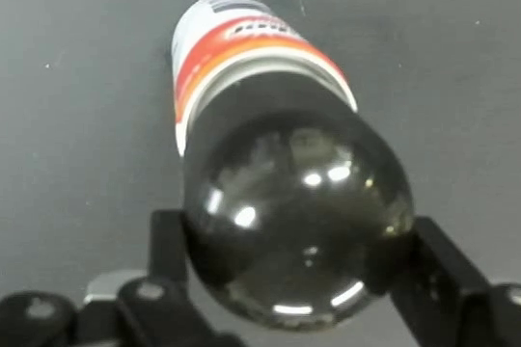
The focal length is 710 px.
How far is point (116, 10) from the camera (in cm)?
33.1
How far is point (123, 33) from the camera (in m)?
0.334
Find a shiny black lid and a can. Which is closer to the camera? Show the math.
Shiny black lid: at (297, 190), depth ≈ 14.5 cm
Can: at (236, 42), depth ≈ 20.9 cm
Depths: 14.5 < 20.9
Answer: shiny black lid
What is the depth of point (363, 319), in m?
0.390
